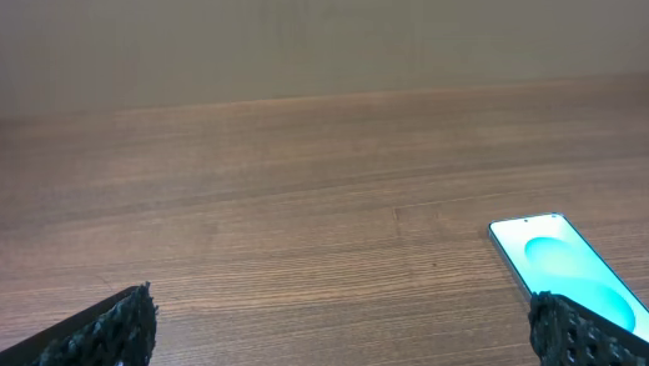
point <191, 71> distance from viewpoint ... 58.0 cm
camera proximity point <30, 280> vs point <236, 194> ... Point <30, 280>
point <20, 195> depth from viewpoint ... 43.7 cm
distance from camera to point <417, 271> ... 30.9 cm
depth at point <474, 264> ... 31.0 cm
